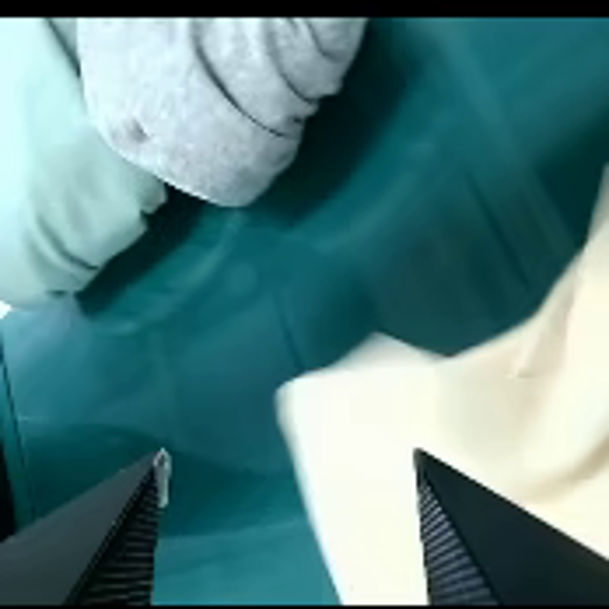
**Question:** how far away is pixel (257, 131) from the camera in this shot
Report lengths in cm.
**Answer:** 34 cm

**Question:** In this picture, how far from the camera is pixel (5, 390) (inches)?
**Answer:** 21 in

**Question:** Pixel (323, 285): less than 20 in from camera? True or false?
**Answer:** True

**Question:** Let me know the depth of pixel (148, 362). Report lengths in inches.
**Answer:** 17 in

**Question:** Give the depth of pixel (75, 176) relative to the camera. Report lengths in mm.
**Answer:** 404 mm

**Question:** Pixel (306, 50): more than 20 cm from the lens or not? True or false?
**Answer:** True

